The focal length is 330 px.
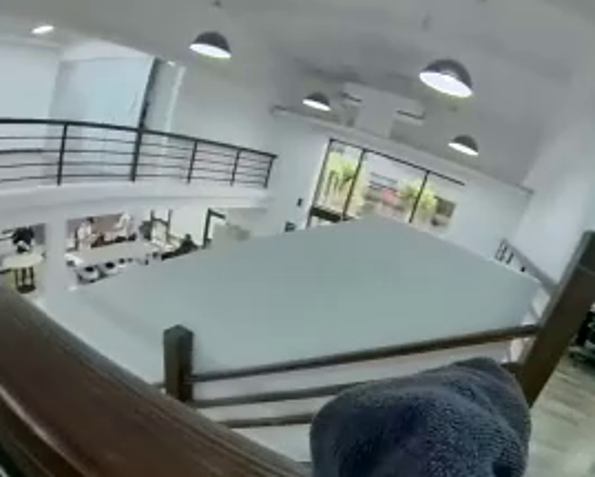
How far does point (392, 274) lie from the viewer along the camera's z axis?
1.499 metres

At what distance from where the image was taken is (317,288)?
1.712 meters

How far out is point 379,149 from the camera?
7131mm

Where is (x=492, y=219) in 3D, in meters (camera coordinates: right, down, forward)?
(3.679, -0.574, 6.005)

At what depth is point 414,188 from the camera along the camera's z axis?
23.313ft

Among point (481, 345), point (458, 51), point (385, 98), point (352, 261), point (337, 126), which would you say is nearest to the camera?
point (481, 345)

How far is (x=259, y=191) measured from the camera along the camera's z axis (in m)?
8.519

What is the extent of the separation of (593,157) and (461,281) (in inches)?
67.25

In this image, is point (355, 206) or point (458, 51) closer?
point (458, 51)

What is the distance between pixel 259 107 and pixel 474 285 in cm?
739.5

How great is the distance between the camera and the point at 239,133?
7.793 m

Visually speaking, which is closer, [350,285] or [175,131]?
[350,285]

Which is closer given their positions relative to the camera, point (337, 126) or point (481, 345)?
point (481, 345)

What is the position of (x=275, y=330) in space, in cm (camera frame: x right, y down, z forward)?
(-13.5, 48.5, 186.5)

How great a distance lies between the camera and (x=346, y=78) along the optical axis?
6.236 m

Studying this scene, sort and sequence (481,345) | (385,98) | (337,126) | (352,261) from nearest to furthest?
(481,345)
(352,261)
(385,98)
(337,126)

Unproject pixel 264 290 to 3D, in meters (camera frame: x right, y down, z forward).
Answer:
(-0.182, 0.270, 1.890)

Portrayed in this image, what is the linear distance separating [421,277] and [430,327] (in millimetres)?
240

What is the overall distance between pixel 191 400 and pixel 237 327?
2.483ft

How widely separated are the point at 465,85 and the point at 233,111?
5518 millimetres

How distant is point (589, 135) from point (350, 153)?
589.7cm

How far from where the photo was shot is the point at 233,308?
2.017 metres

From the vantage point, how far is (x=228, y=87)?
7.205m
